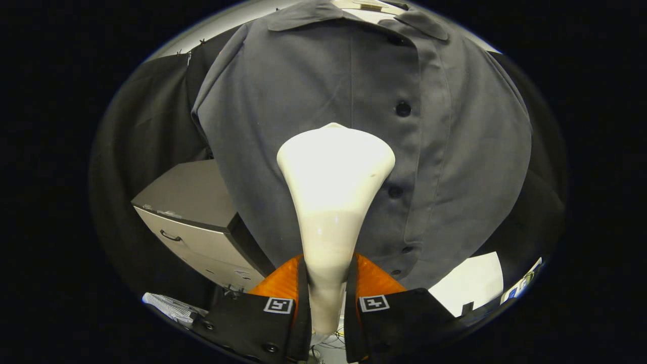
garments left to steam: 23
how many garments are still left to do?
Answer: 23 garments
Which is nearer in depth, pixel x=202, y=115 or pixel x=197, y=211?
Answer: Going with pixel x=202, y=115.
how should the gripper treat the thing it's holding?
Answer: Hold it firmly by the narrow part and don't let the smooth surface slip.
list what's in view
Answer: A grey buttoned garment, a white flared tool in the gripper, a cabinet with a handle, dark cloth behind, and orange and black gripper fingers with printed markers.
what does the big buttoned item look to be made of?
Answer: woven fabric
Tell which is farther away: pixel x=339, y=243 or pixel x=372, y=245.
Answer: It would be pixel x=372, y=245.
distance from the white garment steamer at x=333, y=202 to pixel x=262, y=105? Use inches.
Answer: I get 5.3 inches.
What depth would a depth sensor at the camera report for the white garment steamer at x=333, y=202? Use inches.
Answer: It's roughly 4.5 inches from the lens.
